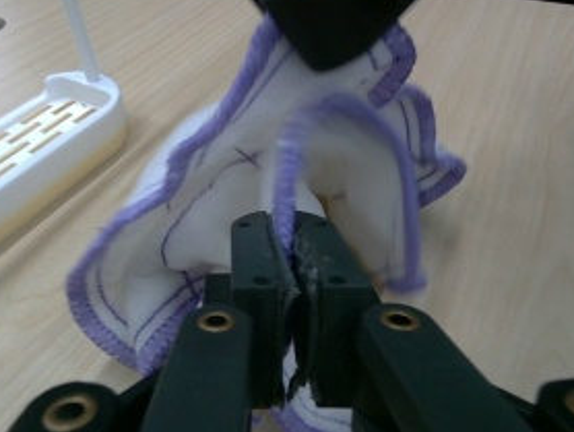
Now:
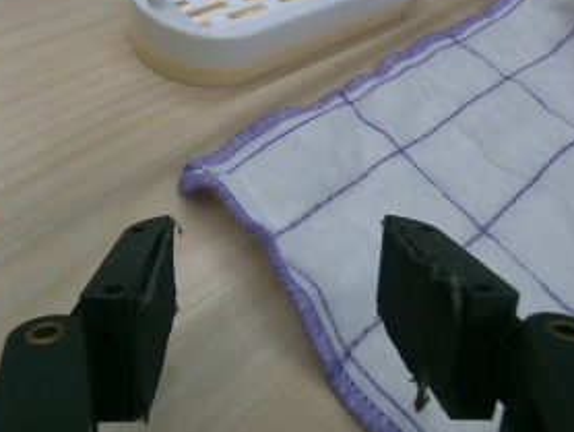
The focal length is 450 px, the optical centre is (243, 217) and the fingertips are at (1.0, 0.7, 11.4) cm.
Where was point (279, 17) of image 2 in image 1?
out of view
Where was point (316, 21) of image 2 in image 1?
[4, 200]
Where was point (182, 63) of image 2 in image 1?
out of view
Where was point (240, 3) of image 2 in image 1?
out of view
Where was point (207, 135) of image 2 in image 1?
out of view
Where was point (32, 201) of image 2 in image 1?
out of view
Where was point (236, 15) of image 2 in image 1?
out of view
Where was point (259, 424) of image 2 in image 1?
out of view
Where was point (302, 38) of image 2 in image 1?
out of view
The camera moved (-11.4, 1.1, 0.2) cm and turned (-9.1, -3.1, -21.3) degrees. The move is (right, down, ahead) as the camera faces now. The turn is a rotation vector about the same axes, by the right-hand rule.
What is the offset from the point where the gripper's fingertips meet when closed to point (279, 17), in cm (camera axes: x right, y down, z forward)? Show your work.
In image 1: out of view, so can't triangulate
Depth by eye ~ 18.3 cm
Right of the camera = (x - centre x) * depth / focal length = (279 - 243) * 18.3 / 450 = 1.5 cm
Down from the camera = (y - centre y) * depth / focal length = (17 - 217) * 18.3 / 450 = -8.1 cm
From the fingertips = (right, down, depth) - fingertips = (1.5, -8.1, 18.3) - (1.0, 0.7, 11.4) = (0.5, -8.8, 6.9) cm
Between the fingers? no
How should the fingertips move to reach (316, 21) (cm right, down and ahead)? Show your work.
In image 1: (4, 200)
Lens distortion: small
Without the rotation = (4, 200) rotated by (9.1, 3.1, 21.3) degrees = (62, 48)
Shift in x = 62 - 316 = -254 px
Pixels from centre = 62 - 243 = -181 px
Depth = (focal length * move right - pixels from centre * move ahead) / shift = (450 * (-11.4) - (-181) * 0.2) / (-254) = (-5130 - (-36.2)) / (-254) = -5093.8 / (-254) = 20.1 cm
Right of the camera = (x - centre x) * depth / focal length = (316 - 243) * 20.1 / 450 = 3.3 cm
Down from the camera = (y - centre y) * depth / focal length = (21 - 217) * 20.1 / 450 = -8.8 cm
From the fingertips = (right, down, depth) - fingertips = (3.3, -8.8, 20.1) - (1.0, 0.7, 11.4) = (2.3, -9.5, 8.7) cm
Between the fingers? no
